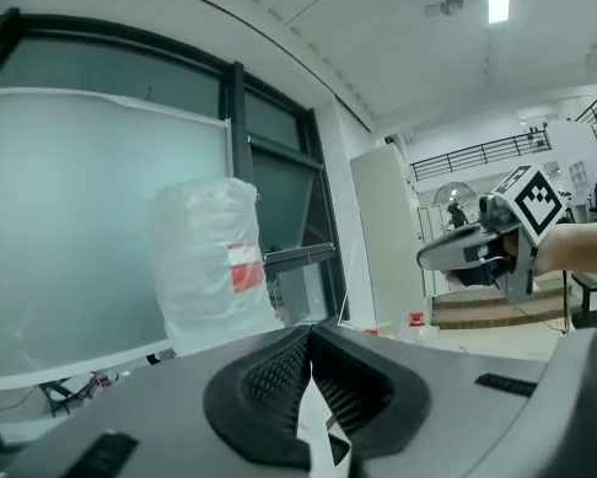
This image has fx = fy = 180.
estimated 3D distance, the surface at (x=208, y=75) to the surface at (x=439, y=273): 2.45 m
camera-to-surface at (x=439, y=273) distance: 1.39 m
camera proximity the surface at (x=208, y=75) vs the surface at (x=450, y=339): the surface at (x=208, y=75)
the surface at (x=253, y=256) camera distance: 0.43 m
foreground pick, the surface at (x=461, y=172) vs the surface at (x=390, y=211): the surface at (x=390, y=211)
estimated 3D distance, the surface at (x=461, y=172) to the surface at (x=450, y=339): 5.89 m
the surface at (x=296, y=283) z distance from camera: 1.79 m
